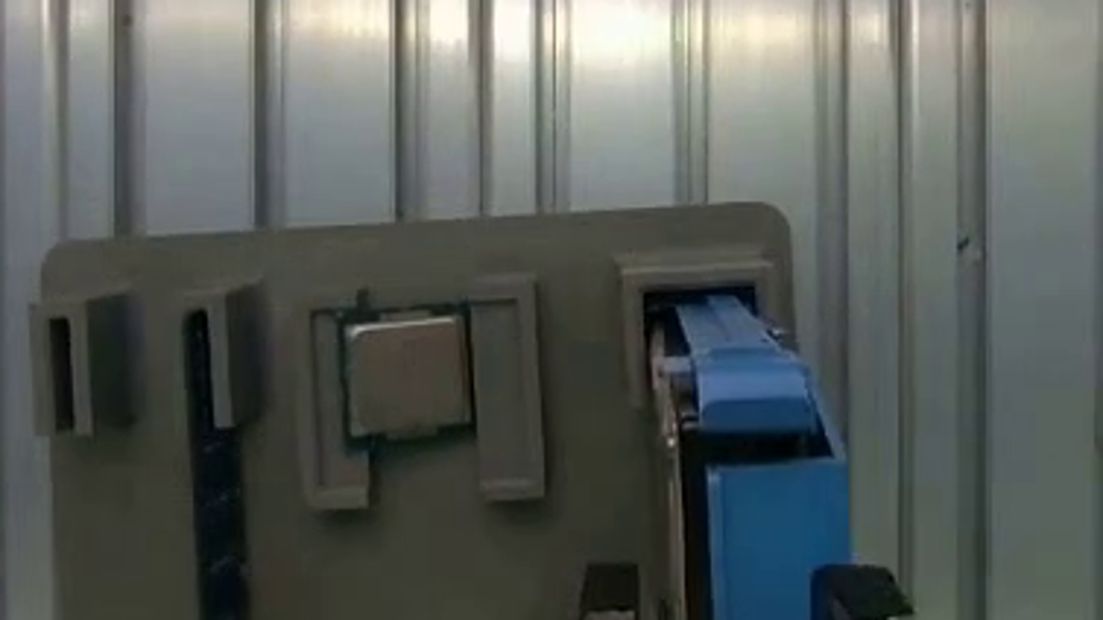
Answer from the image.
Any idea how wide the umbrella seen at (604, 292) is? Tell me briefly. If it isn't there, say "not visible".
not visible
